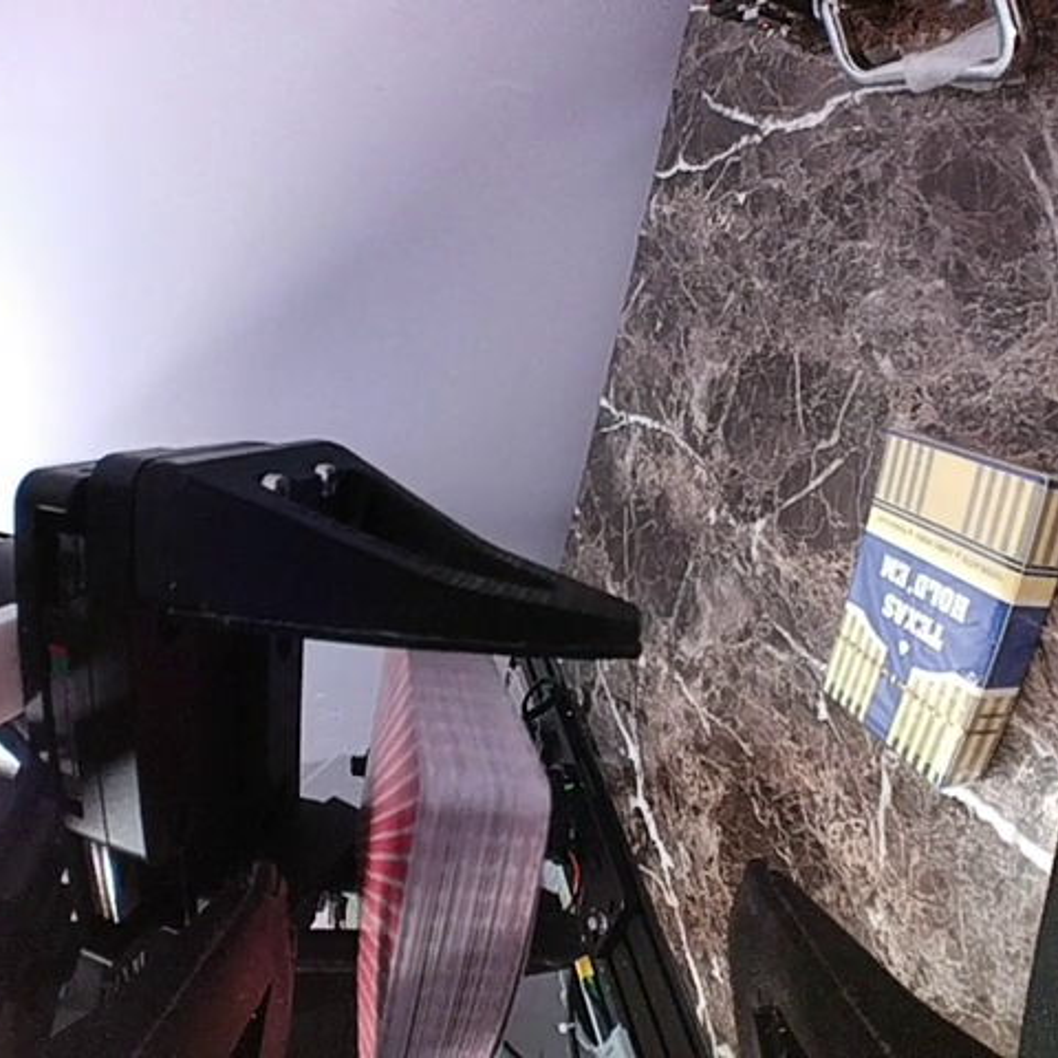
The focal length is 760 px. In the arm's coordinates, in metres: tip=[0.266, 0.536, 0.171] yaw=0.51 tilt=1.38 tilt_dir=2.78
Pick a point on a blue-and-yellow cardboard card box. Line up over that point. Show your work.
Blue-and-yellow cardboard card box: pixel (966, 534)
Spot straight below the gripper: (511, 913)
Offset right in the picture: about -0.023 m (as if seen from straight overhead; perspective puts the point's pixel right of the landing spot)
Offset up in the picture: about 0.080 m
Picture right, in the arm's axes = (cos(yaw), sin(yaw)) = (cos(0.51), sin(0.51)) = (0.873, 0.488)
Picture up, in the arm's axes = (-sin(yaw), cos(yaw)) = (-0.488, 0.873)
Move = offset right * picture right + offset up * picture up = -0.023 * (0.873, 0.488) + 0.080 * (-0.488, 0.873) = (-0.059, 0.059) m
Target = tip + move = (0.266, 0.536) + (-0.059, 0.059) = (0.207, 0.595) m
Length of the move = sqrt((-0.059)^2 + 0.059^2) = 0.083 m
Already lined up (within 0.02 m)? 0.083 >= 0.02, so no
